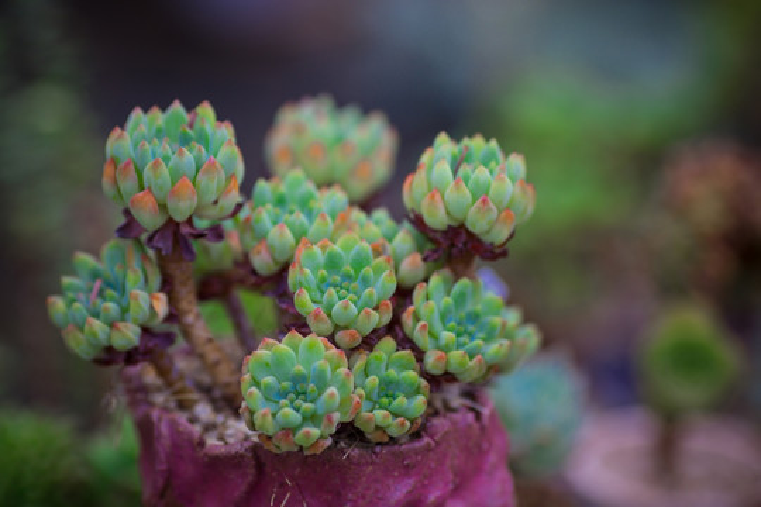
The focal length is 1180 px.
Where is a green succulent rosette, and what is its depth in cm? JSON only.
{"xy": [174, 165], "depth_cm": 28.8}
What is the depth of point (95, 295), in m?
0.302
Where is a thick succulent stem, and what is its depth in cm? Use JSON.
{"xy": [198, 324], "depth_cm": 32.2}
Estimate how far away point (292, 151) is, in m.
0.362
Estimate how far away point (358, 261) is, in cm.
29.3
